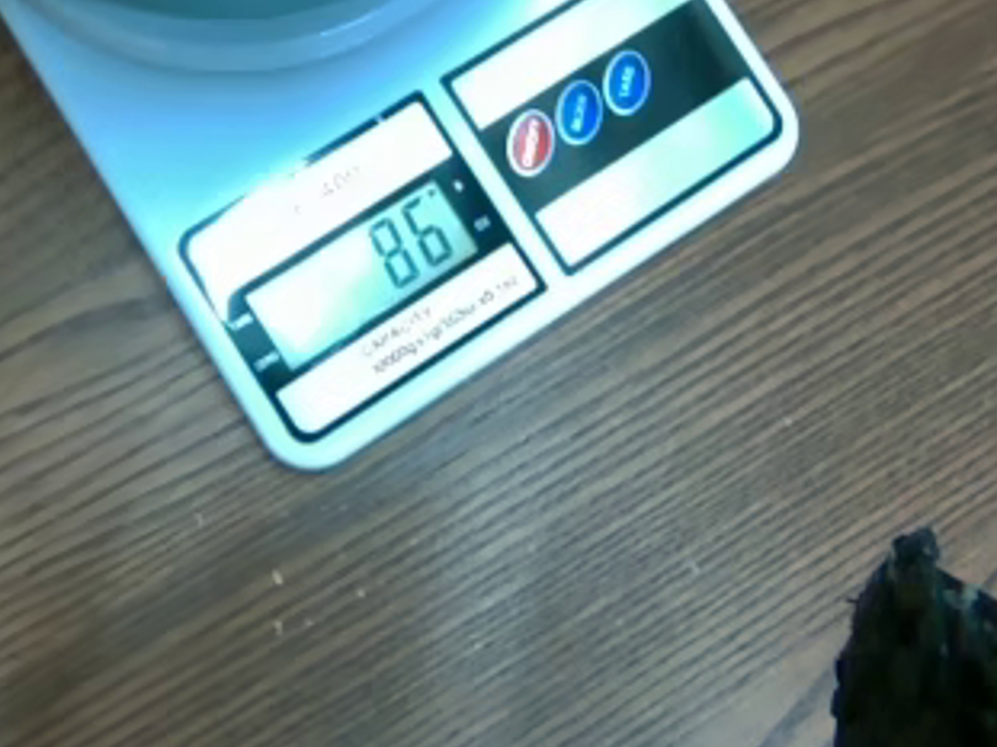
The overall length of the display at pixel x=405, y=248 works out to 2.0 in.
The width across the display at pixel x=405, y=248 works out to 0.8 in.
The distance from the camera to the display at pixel x=405, y=248 is 9.5 in.
